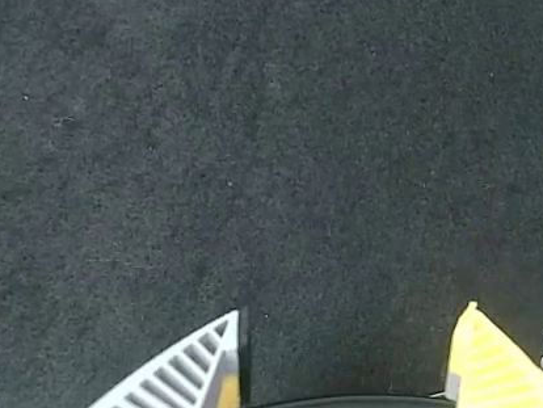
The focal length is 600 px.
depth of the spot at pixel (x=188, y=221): 20.5 centimetres
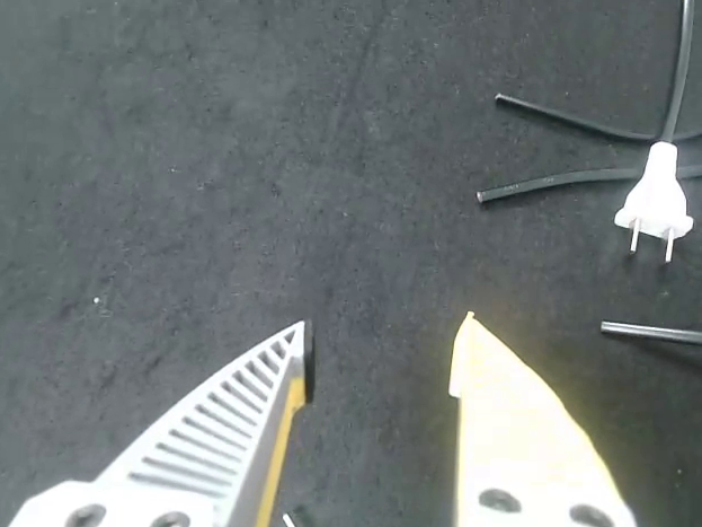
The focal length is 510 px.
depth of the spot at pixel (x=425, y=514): 17.3 centimetres
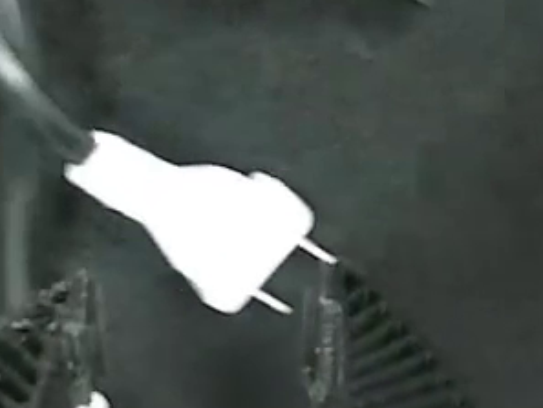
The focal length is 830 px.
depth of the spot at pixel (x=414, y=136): 15.6 centimetres
